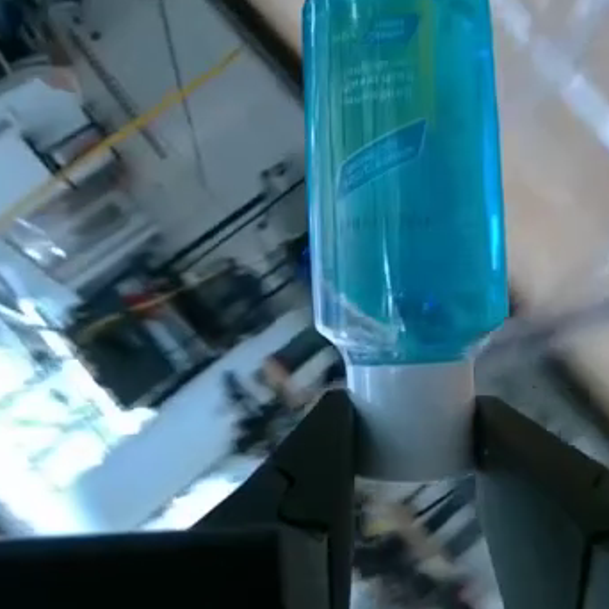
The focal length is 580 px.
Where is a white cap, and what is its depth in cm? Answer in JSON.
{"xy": [414, 421], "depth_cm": 9.0}
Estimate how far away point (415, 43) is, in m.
0.087
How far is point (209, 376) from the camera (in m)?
3.030
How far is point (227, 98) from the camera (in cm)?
317.9
